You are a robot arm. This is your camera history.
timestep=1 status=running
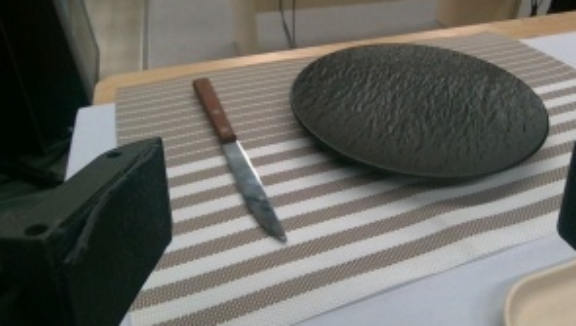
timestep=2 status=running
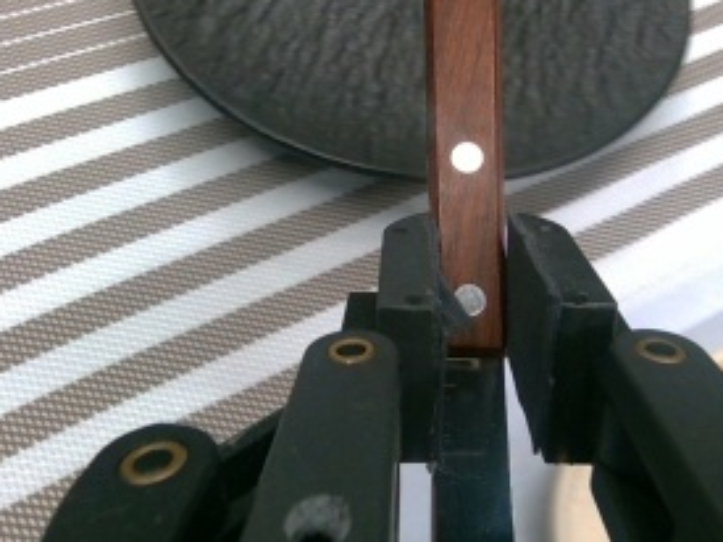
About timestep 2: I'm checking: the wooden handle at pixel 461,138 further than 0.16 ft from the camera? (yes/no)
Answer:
yes
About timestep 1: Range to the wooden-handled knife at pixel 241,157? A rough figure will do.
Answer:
It's about 1 ft away.
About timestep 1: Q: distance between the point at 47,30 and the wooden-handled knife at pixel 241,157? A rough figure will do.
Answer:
~4 ft
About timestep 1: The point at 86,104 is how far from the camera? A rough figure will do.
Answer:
It's roughly 5 ft from the lens.
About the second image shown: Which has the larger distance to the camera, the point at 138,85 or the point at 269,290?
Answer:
Looks like the point at 138,85.
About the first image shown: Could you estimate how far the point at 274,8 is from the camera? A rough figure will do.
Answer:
That's 5 ft.
